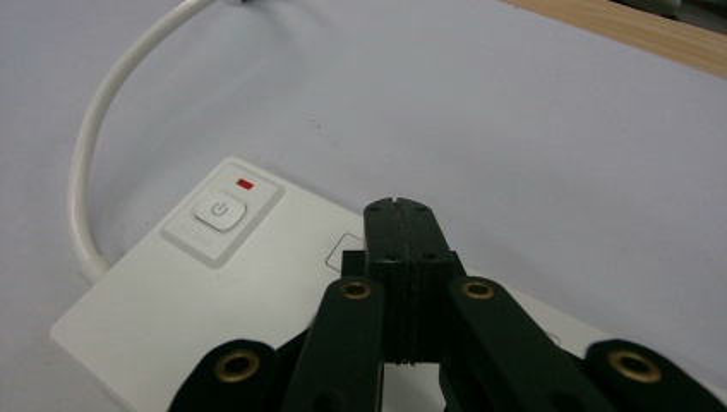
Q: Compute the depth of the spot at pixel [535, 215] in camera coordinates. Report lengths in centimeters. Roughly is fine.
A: 16 centimeters.
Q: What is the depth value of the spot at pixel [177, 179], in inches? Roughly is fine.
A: Roughly 7 inches from the viewpoint.
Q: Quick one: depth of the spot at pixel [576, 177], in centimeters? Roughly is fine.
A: Roughly 17 centimeters from the viewpoint.
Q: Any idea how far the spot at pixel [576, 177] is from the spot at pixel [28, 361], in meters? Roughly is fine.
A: Close to 0.23 meters.
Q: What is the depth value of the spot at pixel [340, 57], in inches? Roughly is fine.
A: Maybe 9 inches.
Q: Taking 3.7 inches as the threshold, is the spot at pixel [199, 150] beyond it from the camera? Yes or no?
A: Yes.
